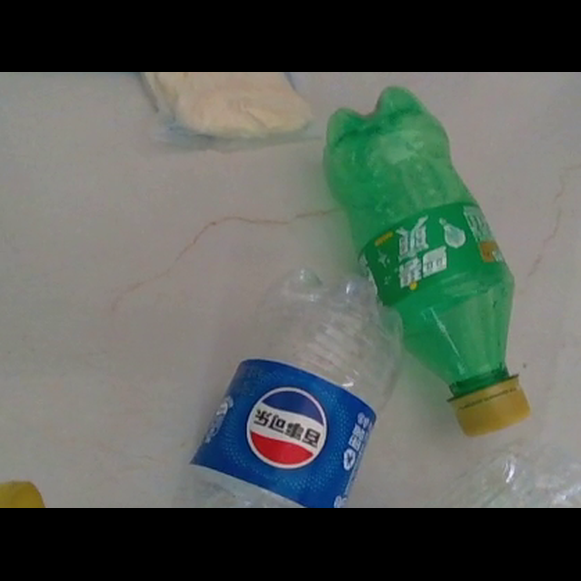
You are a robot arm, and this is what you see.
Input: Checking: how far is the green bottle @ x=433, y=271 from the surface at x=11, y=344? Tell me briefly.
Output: About 171 mm apart.
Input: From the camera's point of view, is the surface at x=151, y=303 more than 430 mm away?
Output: no
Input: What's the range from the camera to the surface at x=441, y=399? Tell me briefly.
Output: Roughly 259 mm from the viewpoint.
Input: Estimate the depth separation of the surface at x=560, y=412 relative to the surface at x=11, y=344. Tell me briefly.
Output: 57 mm behind.
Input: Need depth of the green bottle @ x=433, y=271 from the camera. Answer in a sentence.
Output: It's roughly 221 mm from the lens.
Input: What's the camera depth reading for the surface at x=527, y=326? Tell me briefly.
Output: 291 mm.
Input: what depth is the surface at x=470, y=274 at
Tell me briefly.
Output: About 220 mm from the camera.
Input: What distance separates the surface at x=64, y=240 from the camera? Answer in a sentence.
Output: That's 240 mm.
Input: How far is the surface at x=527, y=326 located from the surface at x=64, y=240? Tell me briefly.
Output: Roughly 236 mm in a straight line.
